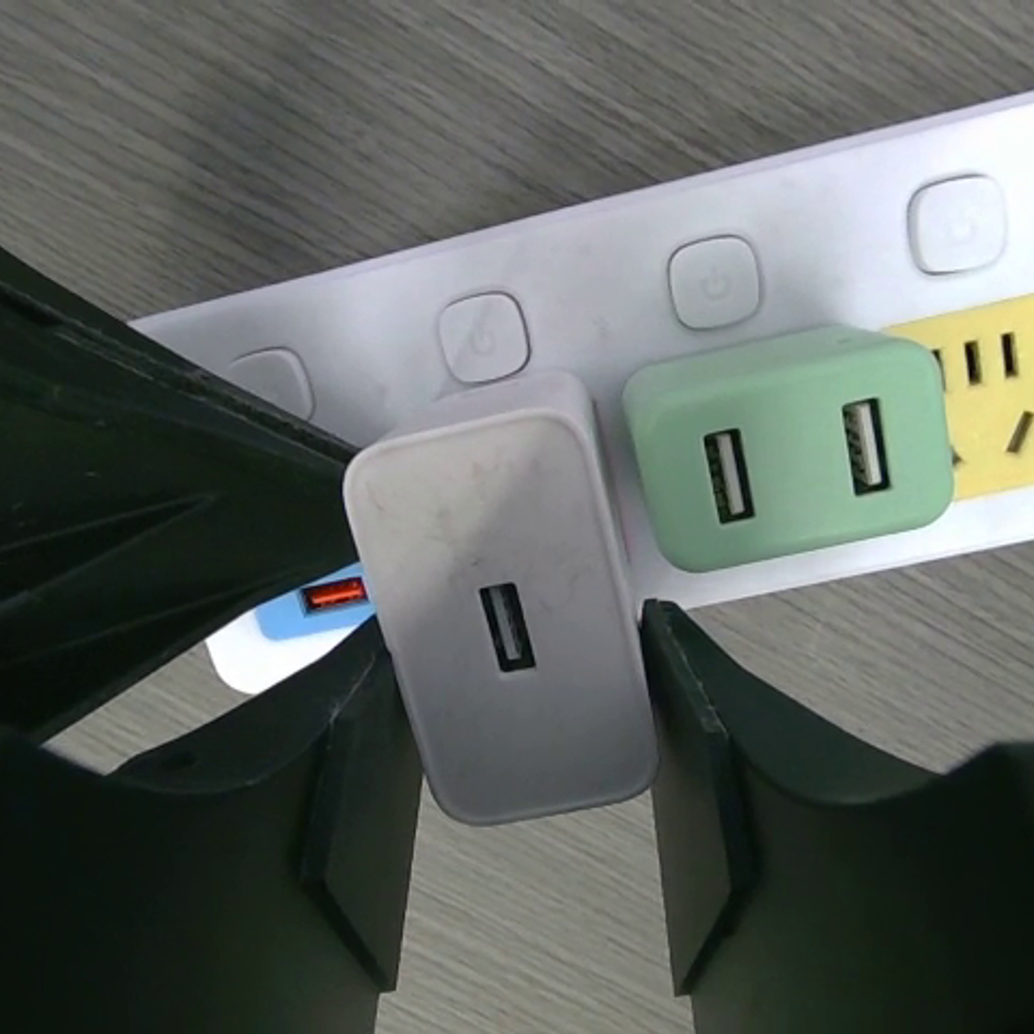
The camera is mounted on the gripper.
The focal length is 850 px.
1. For a person standing where the camera is and facing the same way, which hand, left or right, is nearer to the socket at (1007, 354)?
[1] right
[2] left
[1]
2. Is the claim 'the green plug is not on the right side of the photo' correct?
[1] no
[2] yes
[1]
3. Which way should the camera turn, left or right, for the green plug to leave the frame before whatever is at the centre of the current view does?
[1] right
[2] left
[2]
4. Would pulling the socket to the left bring it closer to the centre of the photo?
[1] no
[2] yes
[2]
